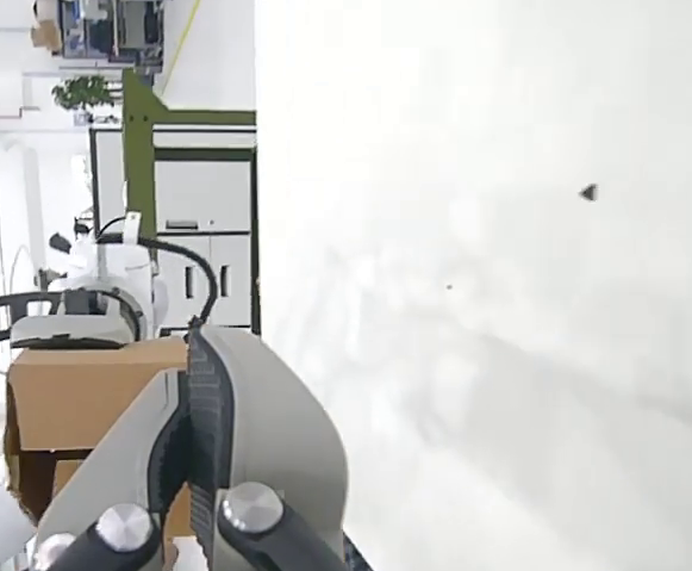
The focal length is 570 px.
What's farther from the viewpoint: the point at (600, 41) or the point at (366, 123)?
the point at (366, 123)
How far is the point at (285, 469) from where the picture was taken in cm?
9 centimeters
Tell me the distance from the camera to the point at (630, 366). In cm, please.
25 centimeters
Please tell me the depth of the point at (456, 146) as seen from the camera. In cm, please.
37 centimeters
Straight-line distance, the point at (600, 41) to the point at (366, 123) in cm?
23 centimeters
